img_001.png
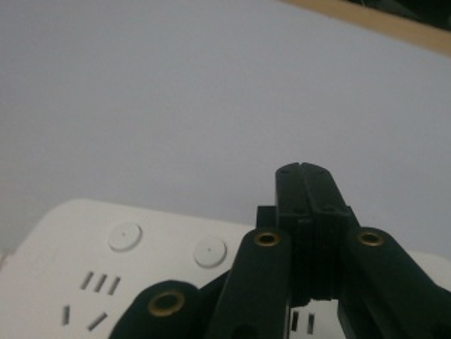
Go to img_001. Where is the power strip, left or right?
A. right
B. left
B

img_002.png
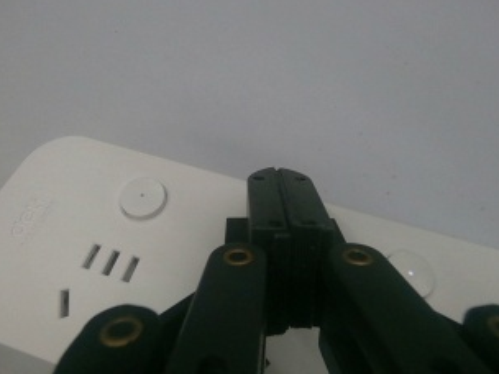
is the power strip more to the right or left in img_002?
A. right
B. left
B

